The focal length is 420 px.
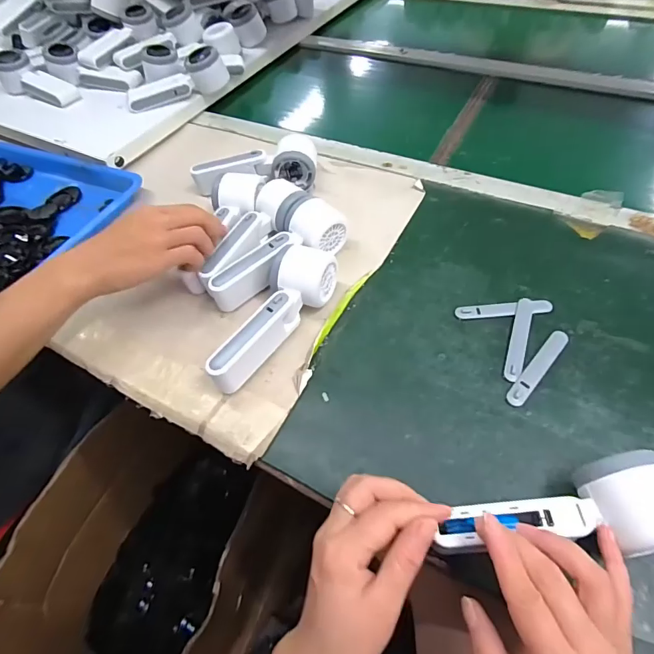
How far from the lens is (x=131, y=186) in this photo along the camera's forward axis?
0.57 meters

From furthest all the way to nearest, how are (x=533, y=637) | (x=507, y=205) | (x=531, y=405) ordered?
(x=507, y=205), (x=531, y=405), (x=533, y=637)

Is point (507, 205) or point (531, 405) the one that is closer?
point (531, 405)

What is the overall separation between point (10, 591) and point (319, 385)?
1.949 ft

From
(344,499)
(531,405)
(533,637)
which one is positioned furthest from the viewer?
(531,405)

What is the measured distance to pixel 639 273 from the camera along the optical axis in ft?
1.44

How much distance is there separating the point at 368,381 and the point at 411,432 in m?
0.06

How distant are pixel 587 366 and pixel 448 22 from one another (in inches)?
41.94

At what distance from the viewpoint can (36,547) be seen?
0.68 meters

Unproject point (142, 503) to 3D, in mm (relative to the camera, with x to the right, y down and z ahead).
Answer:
(-371, 353, 907)

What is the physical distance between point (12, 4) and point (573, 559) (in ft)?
3.84

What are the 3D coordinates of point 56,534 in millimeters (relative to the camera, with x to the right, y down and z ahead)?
(-425, 324, 716)

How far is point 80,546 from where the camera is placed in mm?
781

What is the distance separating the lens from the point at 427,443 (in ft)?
1.18

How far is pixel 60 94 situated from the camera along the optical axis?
2.345ft

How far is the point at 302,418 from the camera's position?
0.39 metres

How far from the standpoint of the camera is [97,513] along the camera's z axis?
800 millimetres

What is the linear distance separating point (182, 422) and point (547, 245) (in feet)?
1.41

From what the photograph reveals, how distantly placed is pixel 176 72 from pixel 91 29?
251 mm

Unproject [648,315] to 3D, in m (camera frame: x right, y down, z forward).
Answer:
(0.316, -0.013, 0.409)

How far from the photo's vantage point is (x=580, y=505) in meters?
0.28

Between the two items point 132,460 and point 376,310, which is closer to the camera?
point 376,310

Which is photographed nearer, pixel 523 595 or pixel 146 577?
pixel 523 595
